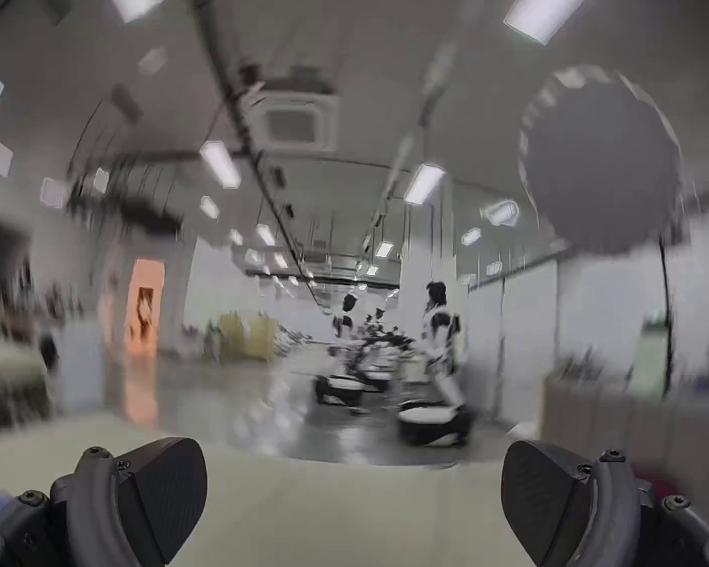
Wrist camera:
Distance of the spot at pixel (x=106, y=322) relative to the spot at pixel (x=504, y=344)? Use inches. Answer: 337.6in
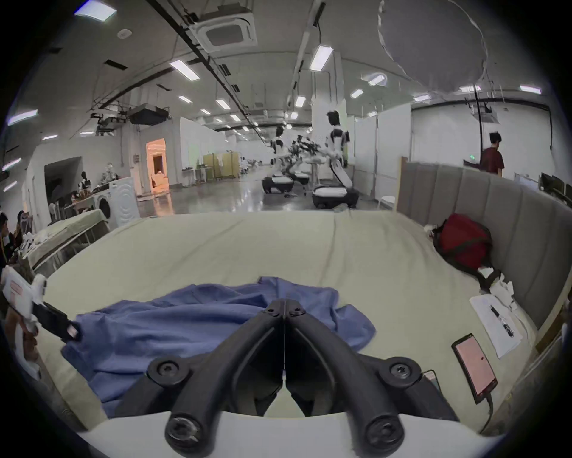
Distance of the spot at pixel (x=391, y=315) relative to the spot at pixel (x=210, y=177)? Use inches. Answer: 312.4in
